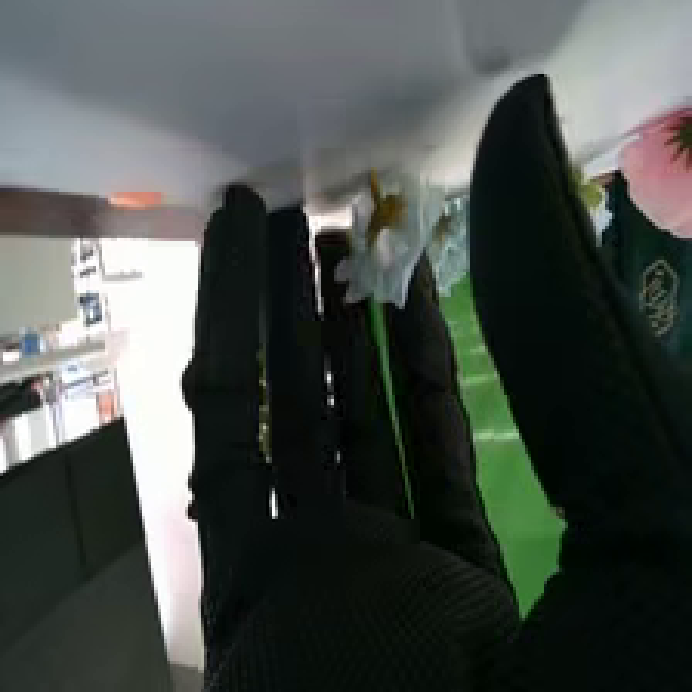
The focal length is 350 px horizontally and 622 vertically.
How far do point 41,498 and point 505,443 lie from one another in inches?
51.98

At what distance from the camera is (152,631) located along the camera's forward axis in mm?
718

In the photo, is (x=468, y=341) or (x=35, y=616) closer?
(x=35, y=616)

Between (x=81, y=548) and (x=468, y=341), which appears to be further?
(x=468, y=341)

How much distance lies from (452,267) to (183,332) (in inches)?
121.96

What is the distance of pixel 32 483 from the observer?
1.910 ft

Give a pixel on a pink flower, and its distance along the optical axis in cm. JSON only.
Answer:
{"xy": [665, 174], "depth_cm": 16.7}

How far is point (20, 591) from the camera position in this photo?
1.810 ft

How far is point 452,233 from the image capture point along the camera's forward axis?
205 mm

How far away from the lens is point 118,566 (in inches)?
26.65

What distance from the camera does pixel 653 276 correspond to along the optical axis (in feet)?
1.985

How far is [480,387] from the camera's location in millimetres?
1313

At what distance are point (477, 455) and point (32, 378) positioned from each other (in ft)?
4.246

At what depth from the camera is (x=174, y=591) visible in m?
3.148

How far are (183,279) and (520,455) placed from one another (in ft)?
8.658

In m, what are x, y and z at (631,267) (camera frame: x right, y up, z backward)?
(0.508, 0.077, -0.621)

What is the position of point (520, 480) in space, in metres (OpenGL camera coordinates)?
(0.640, -0.288, -1.299)

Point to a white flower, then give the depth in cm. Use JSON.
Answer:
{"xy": [390, 239], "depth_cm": 12.9}
